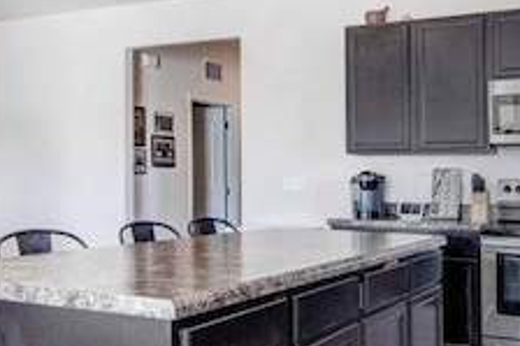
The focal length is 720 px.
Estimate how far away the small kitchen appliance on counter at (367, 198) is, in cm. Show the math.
Edges: (367, 170), (367, 220)
True size: about 36.0 cm
Apparent size = 220 - 170 = 50 px
Distance from the camera = focal length * true size / apparent size = 720 * 36.0 / 50 = 518.4 cm
